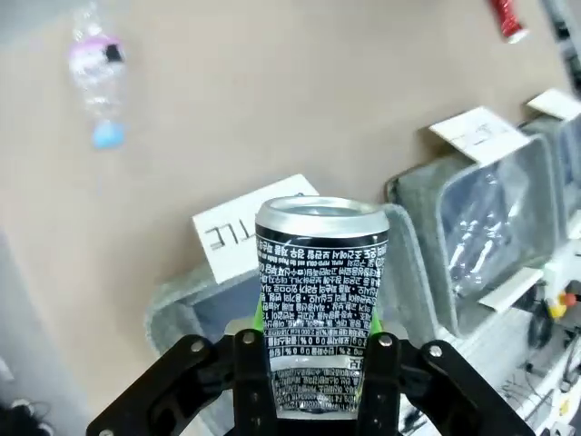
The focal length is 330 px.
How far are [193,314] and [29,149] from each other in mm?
272

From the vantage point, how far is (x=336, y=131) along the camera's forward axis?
0.395m

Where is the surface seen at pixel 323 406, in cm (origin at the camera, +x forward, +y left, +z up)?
(11.4, -1.3, -7.1)

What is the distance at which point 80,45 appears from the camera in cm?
24.9

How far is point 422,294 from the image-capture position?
0.353 m

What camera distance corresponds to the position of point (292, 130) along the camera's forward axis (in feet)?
1.241

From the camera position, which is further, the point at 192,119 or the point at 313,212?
the point at 192,119

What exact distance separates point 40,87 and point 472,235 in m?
0.640

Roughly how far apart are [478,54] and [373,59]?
246 millimetres

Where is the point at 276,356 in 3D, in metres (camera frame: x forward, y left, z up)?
(0.113, 0.005, -0.048)

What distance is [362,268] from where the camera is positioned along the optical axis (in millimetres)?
104

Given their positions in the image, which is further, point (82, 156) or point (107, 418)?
point (82, 156)

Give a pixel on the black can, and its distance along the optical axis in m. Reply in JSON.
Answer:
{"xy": [322, 273], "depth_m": 0.104}

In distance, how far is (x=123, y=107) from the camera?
1.041 ft

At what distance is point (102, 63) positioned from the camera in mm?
262

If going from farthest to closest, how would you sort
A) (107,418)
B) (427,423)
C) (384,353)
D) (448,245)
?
(427,423), (448,245), (384,353), (107,418)

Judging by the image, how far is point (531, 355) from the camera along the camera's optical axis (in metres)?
0.812

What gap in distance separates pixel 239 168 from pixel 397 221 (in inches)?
7.19
